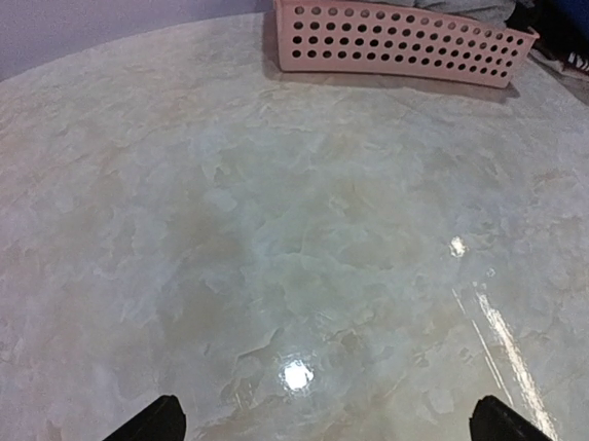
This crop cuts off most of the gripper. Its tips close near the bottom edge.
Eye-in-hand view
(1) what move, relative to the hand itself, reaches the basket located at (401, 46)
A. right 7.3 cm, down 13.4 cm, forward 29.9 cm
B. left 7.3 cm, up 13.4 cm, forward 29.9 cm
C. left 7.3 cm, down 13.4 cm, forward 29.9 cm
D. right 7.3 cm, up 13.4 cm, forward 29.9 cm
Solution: D
